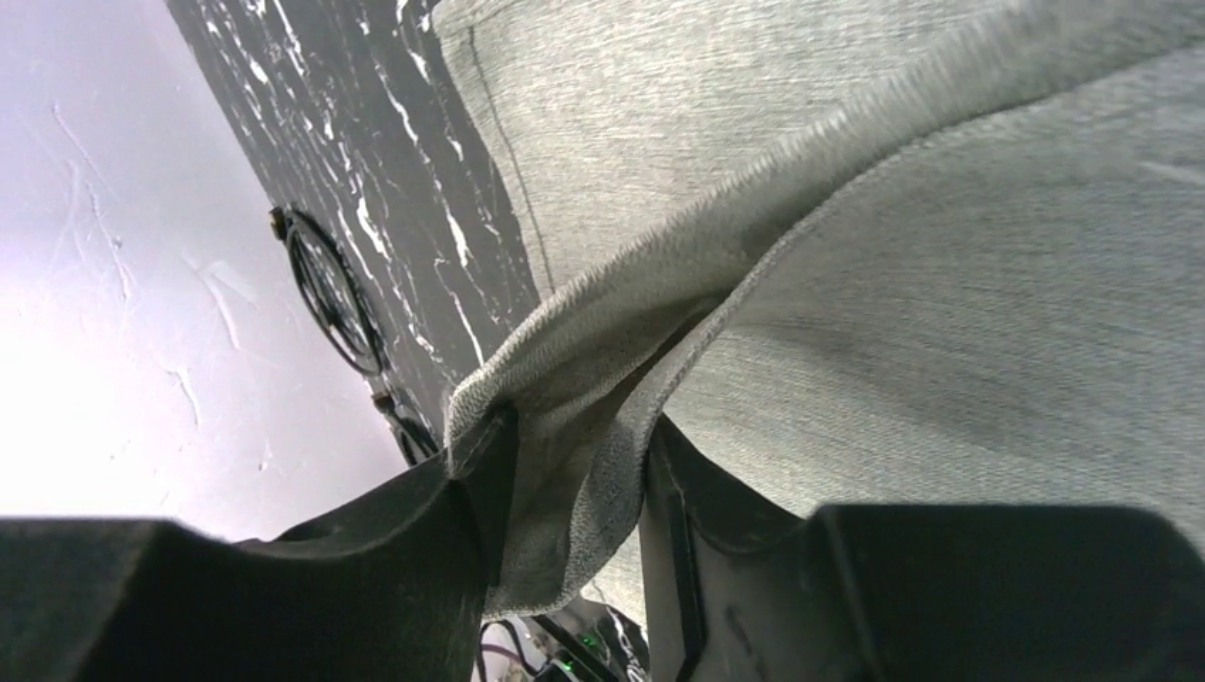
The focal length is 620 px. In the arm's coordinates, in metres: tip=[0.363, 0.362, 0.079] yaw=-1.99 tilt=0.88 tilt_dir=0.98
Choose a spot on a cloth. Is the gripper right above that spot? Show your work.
Cloth: pixel (914, 290)
Where the gripper would land: (571, 420)
Error right in the picture ≈ 0.044 m
Error up in the picture ≈ 0.038 m
Picture right, in the arm's axes = (cos(yaw), sin(yaw)) = (cos(-1.99), sin(-1.99)) = (-0.407, -0.913)
Picture up, in the arm's axes = (-sin(yaw), cos(yaw)) = (0.913, -0.407)
Move = error right × picture right + error up × picture up = 0.044 × (-0.407, -0.913) + 0.038 × (0.913, -0.407) = (0.017, -0.056) m
Goal = tip + move = (0.363, 0.362) + (0.017, -0.056) = (0.380, 0.306) m
Length of the move = √(0.017² + (-0.056)²) = 0.059 m
Lined up (within 0.02 m)? 0.059 ≥ 0.02, so no
